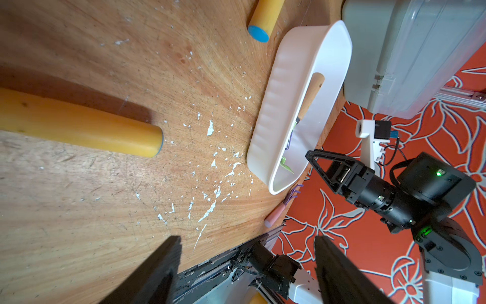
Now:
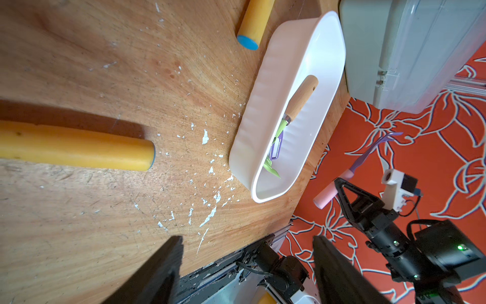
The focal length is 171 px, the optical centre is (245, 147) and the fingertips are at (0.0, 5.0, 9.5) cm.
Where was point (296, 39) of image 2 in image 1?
[308, 44]
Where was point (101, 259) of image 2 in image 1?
[97, 251]
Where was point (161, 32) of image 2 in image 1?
[175, 13]
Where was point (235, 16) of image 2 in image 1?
[247, 6]
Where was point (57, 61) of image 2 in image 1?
[67, 31]
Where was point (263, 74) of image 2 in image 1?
[277, 71]
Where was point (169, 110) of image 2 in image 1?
[177, 97]
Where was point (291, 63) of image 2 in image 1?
[304, 65]
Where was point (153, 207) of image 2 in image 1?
[154, 198]
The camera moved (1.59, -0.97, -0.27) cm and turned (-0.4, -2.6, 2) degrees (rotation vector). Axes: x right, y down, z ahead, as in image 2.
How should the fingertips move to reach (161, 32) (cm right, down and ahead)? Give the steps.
Same point in image 1: (175, 13)
Lens distortion: small
Corrected for the turn = (175, 13) rotated by (0.4, 2.6, -2) degrees = (179, 16)
Shift in x = 179 − 161 = 18 px
Pixels from centre = 179 − 245 = -66 px
Depth = (focal length × move right − pixels from centre × move ahead) ÷ shift = (171 × 1.59 − (-66) × (-0.27)) ÷ 18 = (271.89 − 17.82) ÷ 18 = 254.07 ÷ 18 = 14.1 cm
Right of the camera ≈ -7.0 cm
Down from the camera ≈ -8.9 cm
Offset = (right, down, depth) − fingertips = (-7.0, -8.9, 14.1) − (0.0, 5.0, 9.5) = (-7.0, -13.9, 4.6) cm
Between the fingers? no
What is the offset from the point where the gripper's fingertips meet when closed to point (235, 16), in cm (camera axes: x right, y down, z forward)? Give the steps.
Same point in image 1: (247, 6)
Lens distortion: small
Corrected for the turn = (247, 6) rotated by (0.4, 2.6, -2) degrees = (250, 4)
Shift in x = 250 − 235 = 15 px
Pixels from centre = 250 − 245 = 5 px
Depth = (focal length × move right − pixels from centre × move ahead) ÷ shift = (171 × 1.59 − 5 × (-0.27)) ÷ 15 = (271.89 − (-1.35)) ÷ 15 = 273.24 ÷ 15 = 18.2 cm
Right of the camera ≈ -1.1 cm
Down from the camera ≈ -13.1 cm
Offset = (right, down, depth) − fingertips = (-1.1, -13.1, 18.2) − (0.0, 5.0, 9.5) = (-1.1, -18.1, 8.7) cm
Between the fingers? no
